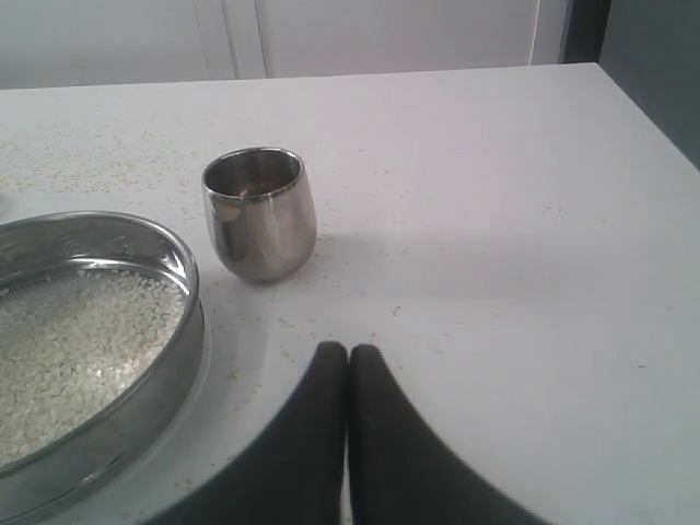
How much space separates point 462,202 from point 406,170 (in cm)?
7.4

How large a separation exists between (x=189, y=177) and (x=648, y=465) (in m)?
0.43

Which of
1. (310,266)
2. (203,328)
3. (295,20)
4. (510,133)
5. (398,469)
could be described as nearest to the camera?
(398,469)

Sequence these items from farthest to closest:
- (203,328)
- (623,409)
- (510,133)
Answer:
(510,133), (203,328), (623,409)

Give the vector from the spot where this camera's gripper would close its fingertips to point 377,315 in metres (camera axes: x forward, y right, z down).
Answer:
(0.238, 0.020, 0.019)

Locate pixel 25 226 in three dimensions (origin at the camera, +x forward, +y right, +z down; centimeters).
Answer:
(37.7, -22.3, -0.8)

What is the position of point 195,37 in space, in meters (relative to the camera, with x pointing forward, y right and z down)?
(1.042, -0.294, -0.386)

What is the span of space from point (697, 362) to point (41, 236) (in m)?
0.43

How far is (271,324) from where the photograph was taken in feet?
1.18

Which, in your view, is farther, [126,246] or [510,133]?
[510,133]

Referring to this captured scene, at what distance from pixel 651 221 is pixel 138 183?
1.470ft

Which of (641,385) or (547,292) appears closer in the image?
(641,385)

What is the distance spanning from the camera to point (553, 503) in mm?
253

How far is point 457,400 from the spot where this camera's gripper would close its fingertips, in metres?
0.20

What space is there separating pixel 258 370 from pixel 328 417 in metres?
0.26

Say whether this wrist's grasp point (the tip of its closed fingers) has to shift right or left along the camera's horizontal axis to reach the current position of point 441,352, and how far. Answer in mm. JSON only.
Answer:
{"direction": "right", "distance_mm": 57}

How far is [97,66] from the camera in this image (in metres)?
1.07

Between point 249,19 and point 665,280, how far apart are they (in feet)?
2.92

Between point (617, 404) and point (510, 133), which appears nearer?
point (617, 404)

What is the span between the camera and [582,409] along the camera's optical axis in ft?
0.96

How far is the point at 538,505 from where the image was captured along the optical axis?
253mm

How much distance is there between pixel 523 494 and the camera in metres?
0.26

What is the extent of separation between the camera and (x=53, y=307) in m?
0.38

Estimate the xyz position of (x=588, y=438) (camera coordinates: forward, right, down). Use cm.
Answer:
(27.8, 12.3, 10.2)

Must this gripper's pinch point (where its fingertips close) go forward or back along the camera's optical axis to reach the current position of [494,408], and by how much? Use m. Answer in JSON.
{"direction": "forward", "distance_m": 0.176}

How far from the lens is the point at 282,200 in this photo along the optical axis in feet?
1.16

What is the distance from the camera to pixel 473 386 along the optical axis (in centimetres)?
30.9
